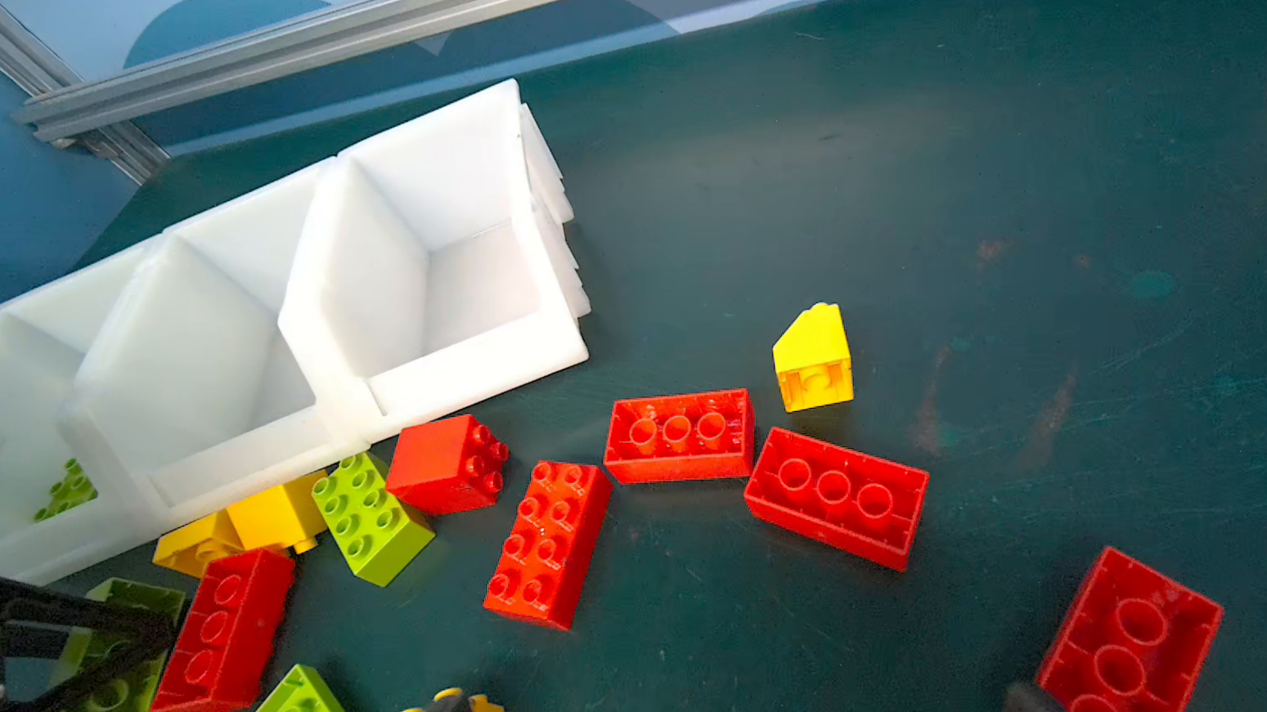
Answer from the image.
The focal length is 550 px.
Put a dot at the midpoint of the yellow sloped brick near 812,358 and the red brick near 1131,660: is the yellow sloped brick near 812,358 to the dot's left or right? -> left
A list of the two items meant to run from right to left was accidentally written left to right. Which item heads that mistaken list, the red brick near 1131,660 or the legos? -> the legos
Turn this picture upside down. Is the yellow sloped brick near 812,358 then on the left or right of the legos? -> left
